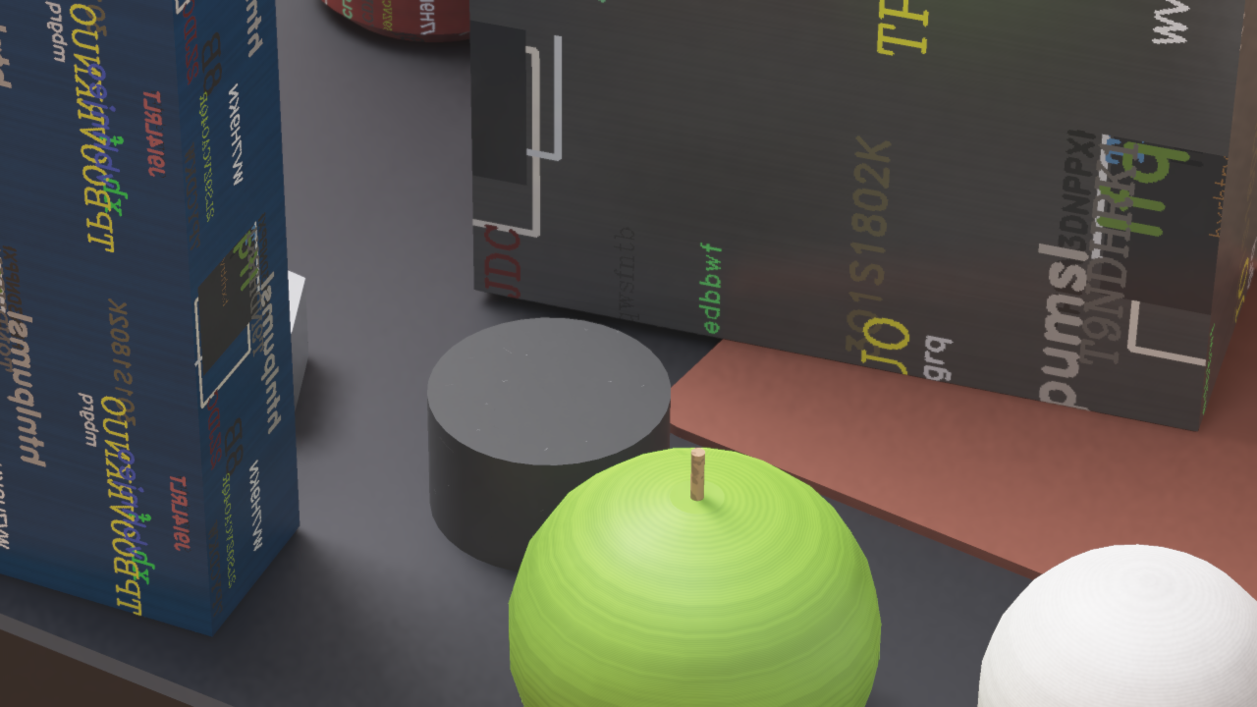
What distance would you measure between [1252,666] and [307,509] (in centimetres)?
20.6

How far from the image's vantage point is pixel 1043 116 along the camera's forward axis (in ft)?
2.828

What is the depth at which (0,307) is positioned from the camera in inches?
32.18

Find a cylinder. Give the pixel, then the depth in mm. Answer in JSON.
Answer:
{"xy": [534, 426], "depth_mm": 855}

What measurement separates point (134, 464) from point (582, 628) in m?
0.105

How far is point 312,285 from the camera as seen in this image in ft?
3.081

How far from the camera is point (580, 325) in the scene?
0.882 metres

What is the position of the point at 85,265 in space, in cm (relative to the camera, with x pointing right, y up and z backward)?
(-10.0, 1.6, -80.2)

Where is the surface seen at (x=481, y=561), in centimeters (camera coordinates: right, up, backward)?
(-2.9, -4.1, -86.5)

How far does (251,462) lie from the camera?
0.841m

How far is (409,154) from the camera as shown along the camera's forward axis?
979 millimetres

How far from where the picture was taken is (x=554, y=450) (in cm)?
84.9

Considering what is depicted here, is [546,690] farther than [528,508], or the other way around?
[528,508]

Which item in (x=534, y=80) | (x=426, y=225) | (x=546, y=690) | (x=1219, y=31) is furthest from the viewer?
(x=426, y=225)

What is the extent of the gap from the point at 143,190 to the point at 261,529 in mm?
95

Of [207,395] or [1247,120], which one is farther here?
[1247,120]

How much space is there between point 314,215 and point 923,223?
0.488 ft

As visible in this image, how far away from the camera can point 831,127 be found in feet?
2.885
